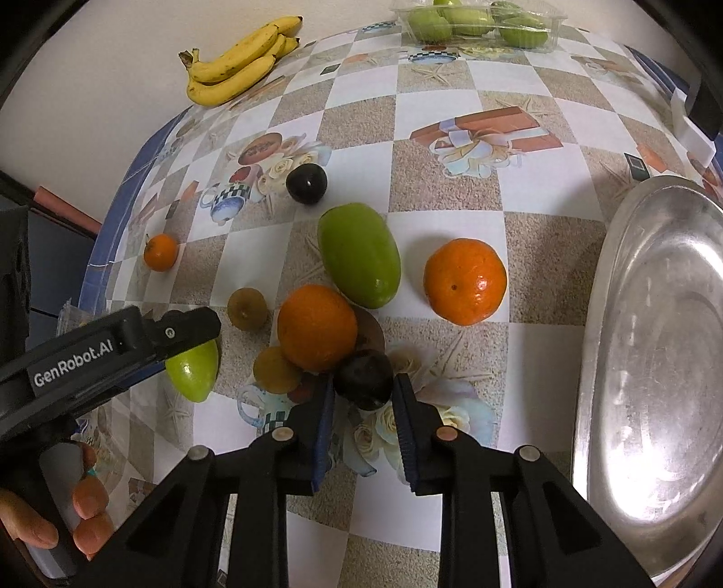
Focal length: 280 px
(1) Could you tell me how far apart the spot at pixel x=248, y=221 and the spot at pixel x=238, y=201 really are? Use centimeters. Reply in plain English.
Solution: Looks like 3.1 centimeters.
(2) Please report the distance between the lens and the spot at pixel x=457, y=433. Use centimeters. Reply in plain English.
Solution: 7.5 centimeters from the camera.
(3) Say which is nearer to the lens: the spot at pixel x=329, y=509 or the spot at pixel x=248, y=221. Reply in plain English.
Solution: That's the spot at pixel x=329, y=509.
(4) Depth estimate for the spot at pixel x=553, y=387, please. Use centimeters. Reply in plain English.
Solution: Roughly 10.3 centimeters.
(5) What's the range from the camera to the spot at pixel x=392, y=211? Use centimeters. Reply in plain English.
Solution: It's roughly 15.3 centimeters from the lens.
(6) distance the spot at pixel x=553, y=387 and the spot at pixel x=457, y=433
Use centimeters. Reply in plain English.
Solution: I'd say 6.7 centimeters.
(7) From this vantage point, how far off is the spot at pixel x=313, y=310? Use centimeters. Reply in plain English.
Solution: Roughly 11.9 centimeters.
